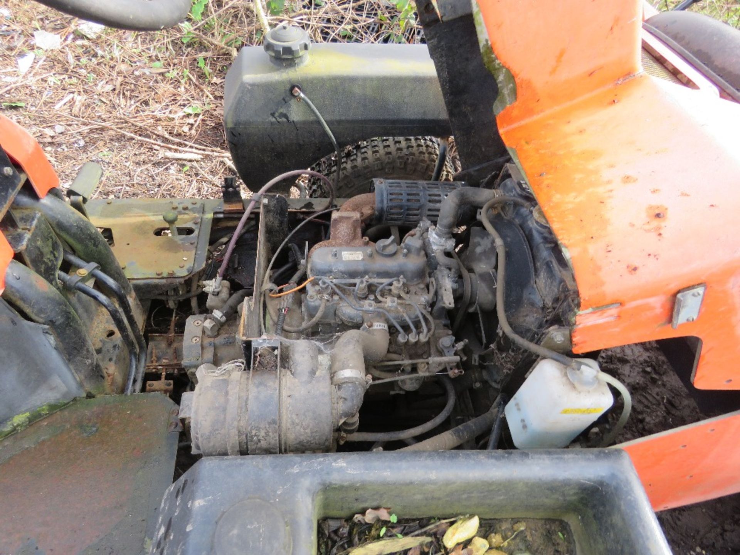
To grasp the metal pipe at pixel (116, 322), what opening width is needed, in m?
0.02
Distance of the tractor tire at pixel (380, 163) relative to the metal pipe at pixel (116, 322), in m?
0.75
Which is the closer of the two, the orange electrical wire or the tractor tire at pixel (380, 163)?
orange electrical wire
